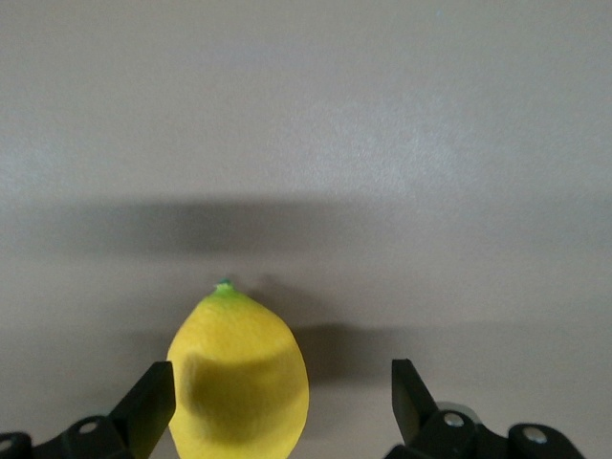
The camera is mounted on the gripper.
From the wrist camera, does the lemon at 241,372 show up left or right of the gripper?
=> With respect to the fingers, the lemon at 241,372 is located on the left.
